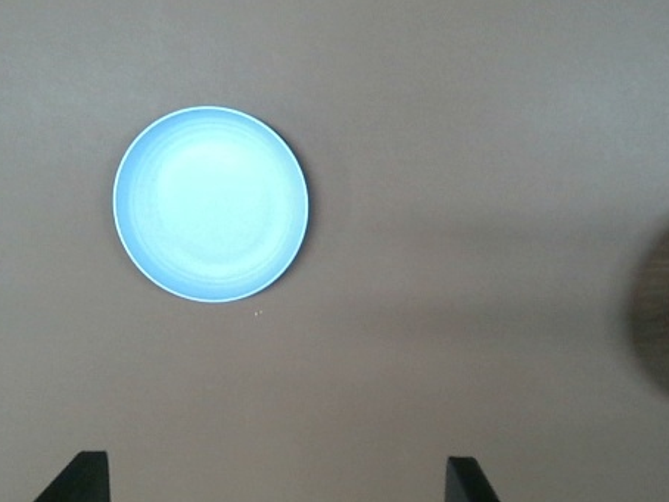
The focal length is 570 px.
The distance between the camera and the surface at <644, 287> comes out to 623 mm.
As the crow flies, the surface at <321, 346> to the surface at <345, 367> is 36 mm.
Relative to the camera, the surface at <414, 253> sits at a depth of 614 mm.
